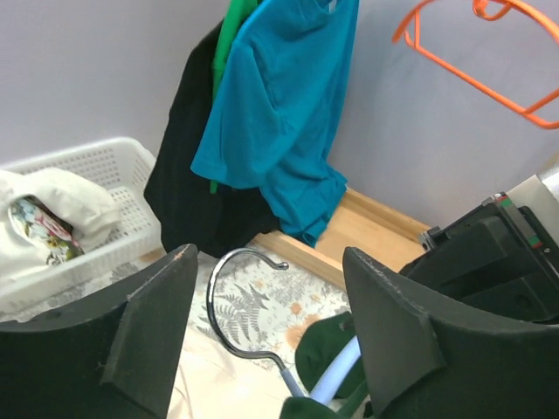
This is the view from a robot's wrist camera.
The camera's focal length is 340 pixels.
Compared with the point at (25, 286), the point at (334, 222) is farther from the lens by 33 cm.
Compared with the point at (234, 224), the point at (333, 155) is farther from the lens by 36 cm.
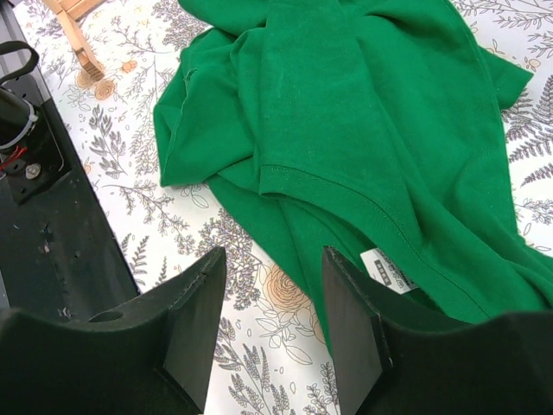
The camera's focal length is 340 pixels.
Compared with the point at (468, 245), the point at (98, 17) is farther from the lens by 27 cm.
Compared with the point at (222, 111), the point at (68, 165) is farther from the lens by 9 cm.
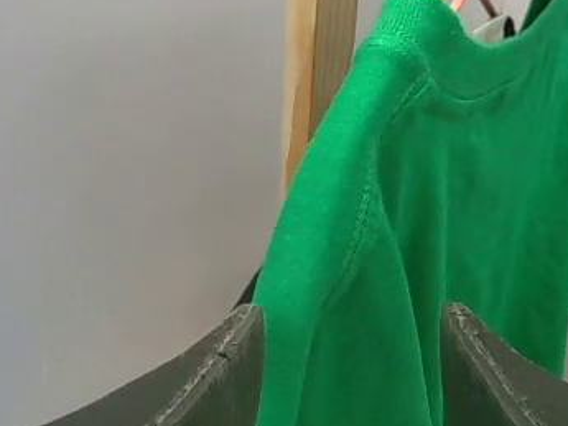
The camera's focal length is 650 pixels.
Compared with the point at (264, 375), the point at (168, 140) is farther from the lens by 30 cm.
Compared with the point at (395, 162), the point at (76, 60) is farther from the lens by 21 cm.
